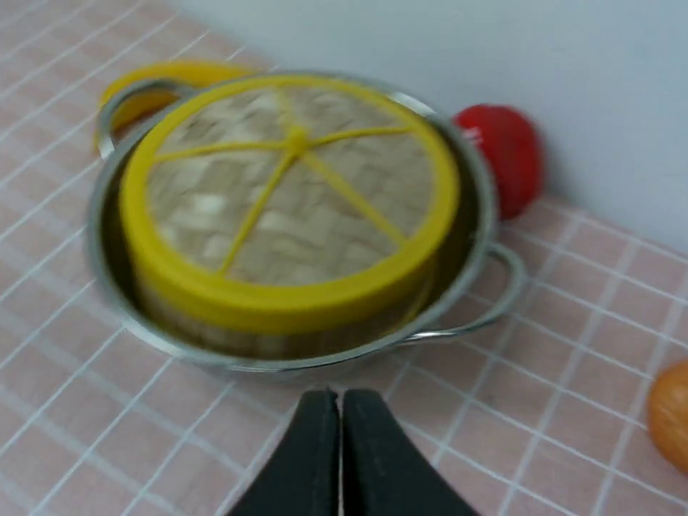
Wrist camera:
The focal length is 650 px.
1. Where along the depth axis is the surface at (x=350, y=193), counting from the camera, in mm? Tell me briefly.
It's 346 millimetres away.
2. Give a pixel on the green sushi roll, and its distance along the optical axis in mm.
I don't see the green sushi roll anywhere in the frame.
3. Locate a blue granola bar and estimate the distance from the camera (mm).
This photo doesn't show any blue granola bar.
